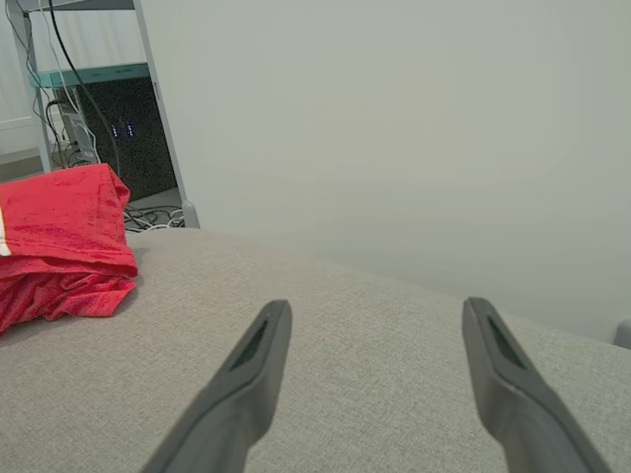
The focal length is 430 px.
**Question:** Under 40 in from the camera, the spot at pixel <227, 9>? (yes/no)
**Answer:** Yes.

**Question:** How far are the spot at pixel <214, 16> and the spot at pixel <134, 219> from each other? Give it in inches. Number only.
**Answer:** 42.6

**Question:** How far is the spot at pixel <595, 344> from the spot at pixel <227, 9>? Give it in inches. Number only.
**Answer:** 30.2

**Question:** Who's farther from the camera here, the spot at pixel <214, 16> or the spot at pixel <134, 219>?
**Answer:** spot at pixel <134, 219>

**Question:** I'm wondering how far the spot at pixel <199, 454> is from the spot at pixel <101, 286>. Give it in inches. Number only.
**Answer:** 14.6

**Question:** Distance from camera: which is greater, the spot at pixel <468, 4> or the spot at pixel <101, 286>?
**Answer:** spot at pixel <468, 4>

